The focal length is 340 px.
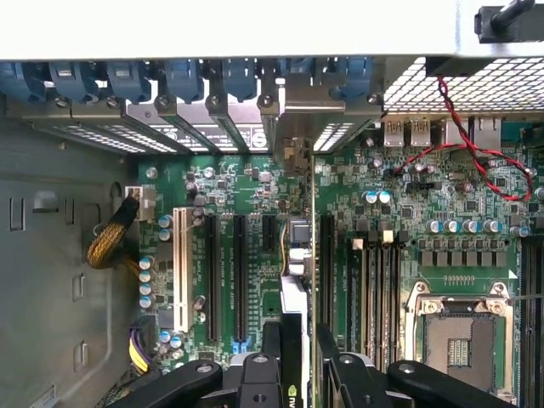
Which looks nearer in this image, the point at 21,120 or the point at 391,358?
the point at 21,120

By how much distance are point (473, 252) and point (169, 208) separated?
218 millimetres

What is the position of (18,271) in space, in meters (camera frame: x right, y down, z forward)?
(-0.108, 0.027, 0.142)

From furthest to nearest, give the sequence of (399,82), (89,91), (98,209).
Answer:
(98,209) > (399,82) > (89,91)

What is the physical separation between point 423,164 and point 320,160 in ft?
0.231

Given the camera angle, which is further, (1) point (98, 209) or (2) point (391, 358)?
(2) point (391, 358)

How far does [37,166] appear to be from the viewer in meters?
0.153

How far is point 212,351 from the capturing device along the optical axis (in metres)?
0.244

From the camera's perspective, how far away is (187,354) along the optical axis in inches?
9.60

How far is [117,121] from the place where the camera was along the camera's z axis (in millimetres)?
139

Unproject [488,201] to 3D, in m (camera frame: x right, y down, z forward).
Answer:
(0.155, -0.004, 0.236)

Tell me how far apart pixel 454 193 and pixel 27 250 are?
0.844ft

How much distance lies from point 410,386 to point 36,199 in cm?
16.9

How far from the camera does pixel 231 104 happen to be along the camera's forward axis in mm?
132

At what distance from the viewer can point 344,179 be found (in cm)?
23.9

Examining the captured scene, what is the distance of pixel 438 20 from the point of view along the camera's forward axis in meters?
0.086

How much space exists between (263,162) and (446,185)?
132 millimetres

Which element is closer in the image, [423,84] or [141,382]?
[423,84]

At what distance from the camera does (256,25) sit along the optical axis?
0.086 meters

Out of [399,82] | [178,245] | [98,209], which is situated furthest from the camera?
[178,245]

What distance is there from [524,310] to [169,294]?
0.833 feet

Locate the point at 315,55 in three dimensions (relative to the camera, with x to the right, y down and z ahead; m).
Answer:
(0.012, -0.041, 0.089)

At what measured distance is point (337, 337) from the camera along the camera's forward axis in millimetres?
240
